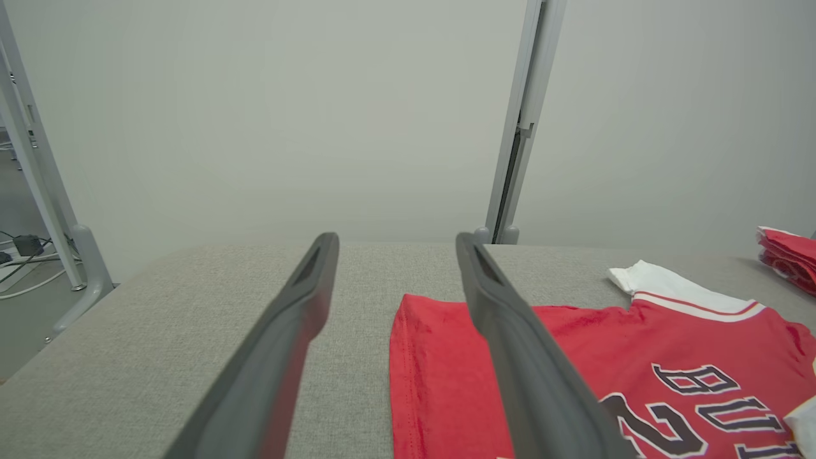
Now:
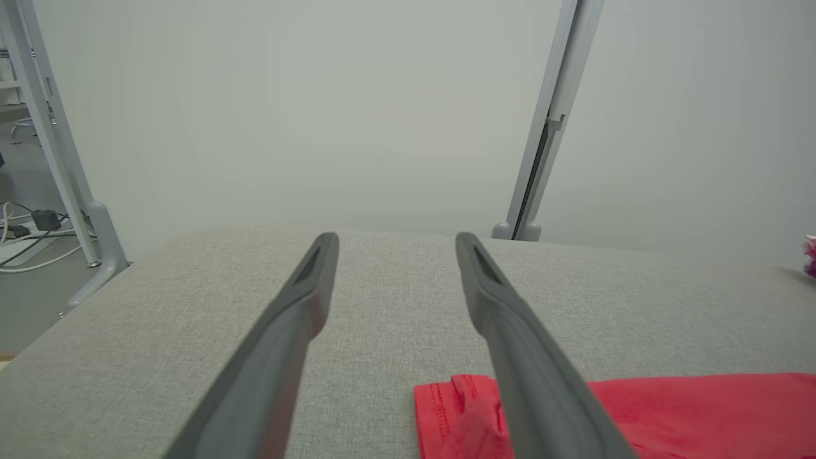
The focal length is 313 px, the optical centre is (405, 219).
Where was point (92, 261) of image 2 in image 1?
[76, 285]
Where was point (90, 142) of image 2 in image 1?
[72, 166]
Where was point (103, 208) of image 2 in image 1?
[87, 230]
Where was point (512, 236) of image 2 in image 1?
[492, 240]
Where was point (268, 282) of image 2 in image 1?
[253, 295]
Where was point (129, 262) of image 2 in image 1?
[115, 284]
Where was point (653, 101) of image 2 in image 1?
[615, 106]
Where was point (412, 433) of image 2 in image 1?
[386, 423]
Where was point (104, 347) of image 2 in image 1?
[97, 363]
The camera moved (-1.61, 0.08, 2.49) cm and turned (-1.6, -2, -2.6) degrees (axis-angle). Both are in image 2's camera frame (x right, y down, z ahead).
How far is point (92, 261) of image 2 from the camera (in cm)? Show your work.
Same point in image 1: (76, 285)
Lens distortion: too large to triangulate
Depth ≈ 82.3 cm
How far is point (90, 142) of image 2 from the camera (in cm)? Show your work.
Same point in image 1: (72, 166)
Lens distortion: too large to triangulate
Depth ≈ 66.5 cm
